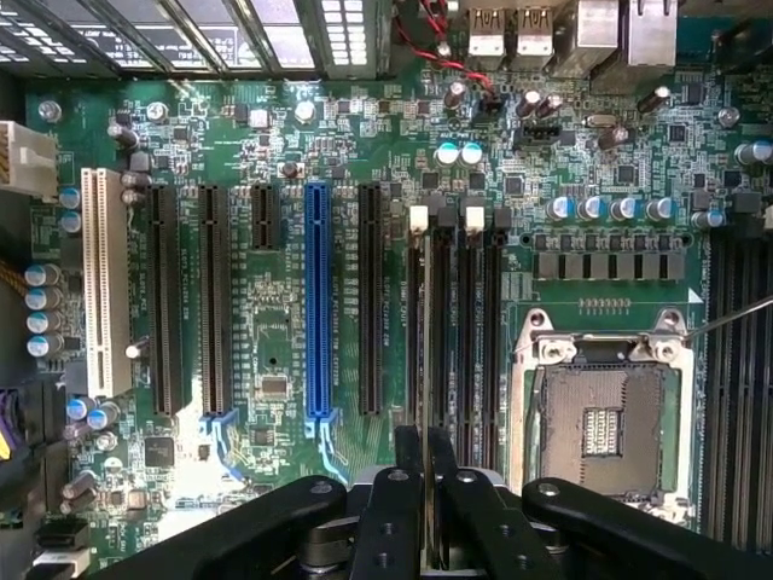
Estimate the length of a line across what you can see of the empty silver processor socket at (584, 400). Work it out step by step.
True size ~ 7.6 cm
Edge pixels: (511, 399), (692, 403)
Apparent size = sqrt((692 - 511)**2 + (403 - 399)**2) = 181 px
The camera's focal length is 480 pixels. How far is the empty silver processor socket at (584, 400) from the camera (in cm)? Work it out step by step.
Distance from the camera = focal length * true size / apparent size = 480 * 7.6 / 181 = 20.2 cm
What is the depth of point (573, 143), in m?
0.190
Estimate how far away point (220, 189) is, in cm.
18.0
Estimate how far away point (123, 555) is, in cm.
19.7
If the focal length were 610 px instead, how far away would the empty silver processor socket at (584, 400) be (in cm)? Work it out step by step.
Distance from the camera = focal length * true size / apparent size = 610 * 7.6 / 181 = 25.6 cm
